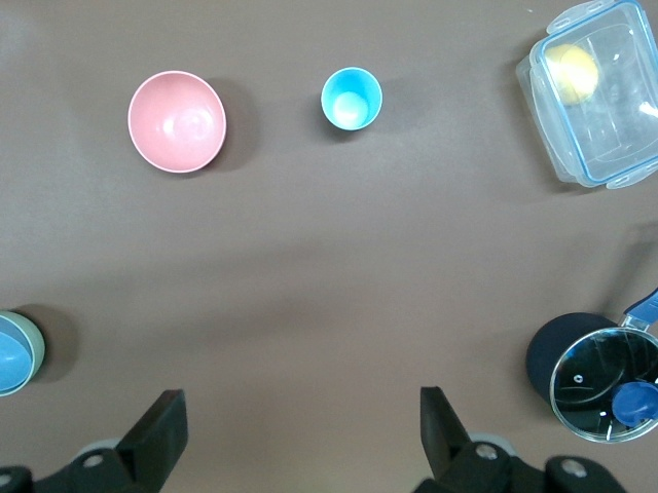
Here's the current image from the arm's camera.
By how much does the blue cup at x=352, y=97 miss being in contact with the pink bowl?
139 mm

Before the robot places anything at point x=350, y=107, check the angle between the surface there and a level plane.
3°

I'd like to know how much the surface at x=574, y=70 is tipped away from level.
8°

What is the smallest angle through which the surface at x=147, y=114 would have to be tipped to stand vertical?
53°

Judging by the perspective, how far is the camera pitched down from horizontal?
81°

